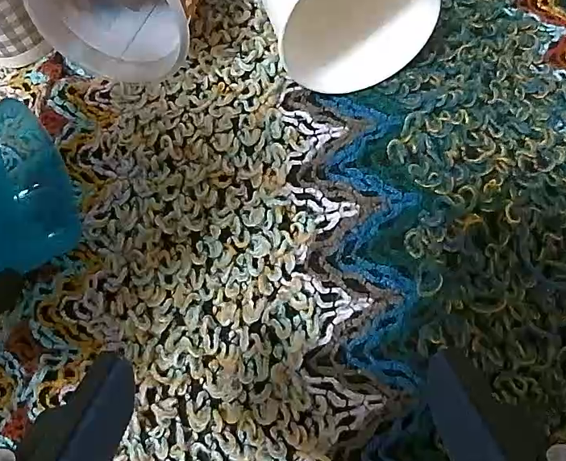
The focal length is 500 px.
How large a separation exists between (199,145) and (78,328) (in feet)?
0.306

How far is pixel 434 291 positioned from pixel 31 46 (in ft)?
0.782

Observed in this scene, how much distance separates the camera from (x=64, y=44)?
22.3 cm

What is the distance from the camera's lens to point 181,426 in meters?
0.171

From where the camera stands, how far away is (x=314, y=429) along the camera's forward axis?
0.547 feet

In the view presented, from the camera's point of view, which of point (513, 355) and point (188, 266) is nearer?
point (513, 355)

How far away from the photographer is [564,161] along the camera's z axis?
188 mm

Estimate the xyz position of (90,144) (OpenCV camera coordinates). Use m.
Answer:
(-0.091, -0.040, 0.222)

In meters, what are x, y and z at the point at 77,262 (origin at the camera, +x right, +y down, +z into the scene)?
(-0.088, 0.014, 0.201)

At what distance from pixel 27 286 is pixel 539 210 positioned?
0.220 meters

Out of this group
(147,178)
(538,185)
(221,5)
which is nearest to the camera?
(538,185)

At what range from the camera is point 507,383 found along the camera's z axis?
0.162m

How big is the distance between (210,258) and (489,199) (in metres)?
0.115

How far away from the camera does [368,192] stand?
0.196m

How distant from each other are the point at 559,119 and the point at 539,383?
118 millimetres

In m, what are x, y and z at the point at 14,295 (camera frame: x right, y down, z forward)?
(-0.100, 0.024, 0.165)

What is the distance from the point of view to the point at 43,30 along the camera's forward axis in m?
0.212

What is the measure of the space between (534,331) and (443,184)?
0.068m

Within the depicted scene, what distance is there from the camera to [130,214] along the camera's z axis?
205 mm

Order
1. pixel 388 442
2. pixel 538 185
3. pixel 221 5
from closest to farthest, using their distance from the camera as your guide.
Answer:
pixel 388 442 → pixel 538 185 → pixel 221 5

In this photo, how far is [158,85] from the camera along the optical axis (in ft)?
0.743

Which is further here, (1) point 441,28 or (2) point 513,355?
(1) point 441,28

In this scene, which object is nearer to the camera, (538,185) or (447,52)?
(538,185)
